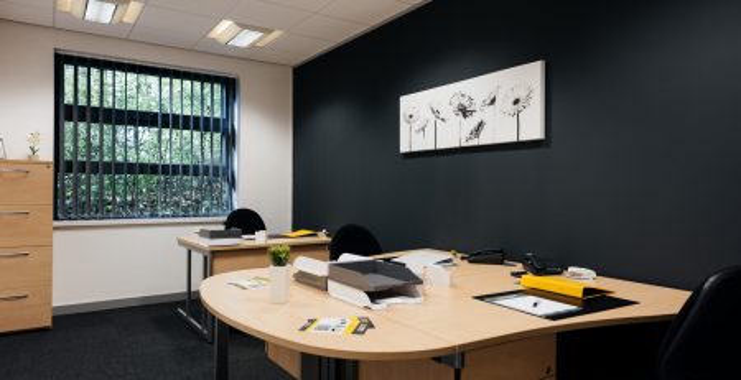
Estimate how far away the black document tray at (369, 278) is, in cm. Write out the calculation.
Endpoints: (328, 279), (413, 272)
Physical span ≈ 32.7 cm
Span in pixels = sqrt((413 - 328)^2 + (279 - 272)^2) = 85 px
Focal length ≈ 470 px
Depth = focal length * physical span / span in pixels = 470 * 32.7 / 85 = 180.8 cm
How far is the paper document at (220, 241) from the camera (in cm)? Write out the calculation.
Endpoints: (198, 239), (242, 240)
Physical span ≈ 33.7 cm
Span in pixels = sqrt((242 - 198)^2 + (240 - 239)^2) = 44 px
Depth = focal length * physical span / span in pixels = 470 * 33.7 / 44 = 360.0 cm
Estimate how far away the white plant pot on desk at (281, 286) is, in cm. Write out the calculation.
Endpoints: (280, 266), (280, 303)
Physical span ≈ 13.7 cm
Span in pixels = 303 - 266 = 37 px
Depth = focal length * physical span / span in pixels = 470 * 13.7 / 37 = 174.0 cm
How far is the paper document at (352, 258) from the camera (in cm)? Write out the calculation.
Endpoints: (337, 259), (371, 257)
Physical span ≈ 15.2 cm
Span in pixels = sqrt((371 - 337)^2 + (259 - 257)^2) = 34 px
Depth = focal length * physical span / span in pixels = 470 * 15.2 / 34 = 210.1 cm
